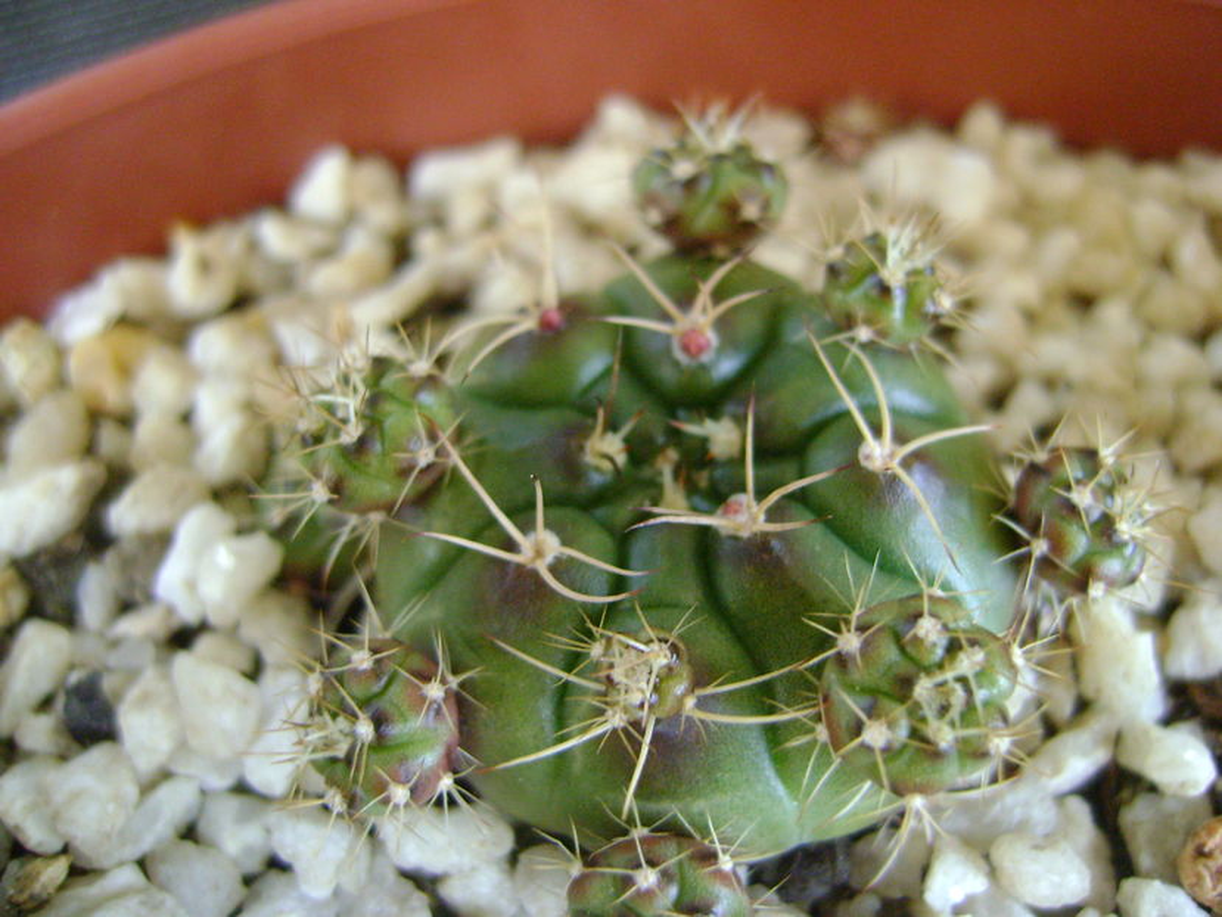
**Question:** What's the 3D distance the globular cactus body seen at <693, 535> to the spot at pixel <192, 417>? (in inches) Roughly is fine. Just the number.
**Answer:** 2

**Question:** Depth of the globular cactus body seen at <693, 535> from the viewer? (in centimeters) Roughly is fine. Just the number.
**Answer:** 10

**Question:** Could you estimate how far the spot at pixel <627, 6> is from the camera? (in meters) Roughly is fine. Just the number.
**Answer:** 0.15

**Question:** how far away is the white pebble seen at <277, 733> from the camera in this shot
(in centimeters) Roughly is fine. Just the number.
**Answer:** 12

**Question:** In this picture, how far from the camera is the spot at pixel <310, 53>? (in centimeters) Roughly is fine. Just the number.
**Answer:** 15

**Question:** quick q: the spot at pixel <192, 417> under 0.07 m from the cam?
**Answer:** Nope

